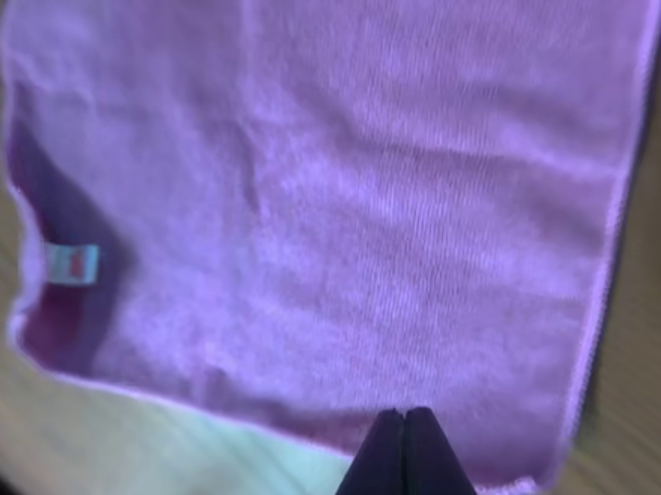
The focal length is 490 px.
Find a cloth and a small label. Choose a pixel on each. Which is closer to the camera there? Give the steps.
Cloth: at (343, 195), depth ≈ 21.2 cm
Small label: at (72, 263), depth ≈ 25.4 cm
Depths: 21.2 < 25.4
Closer: cloth
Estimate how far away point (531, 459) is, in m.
0.204
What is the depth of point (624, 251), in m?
0.186
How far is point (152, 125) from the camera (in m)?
0.233
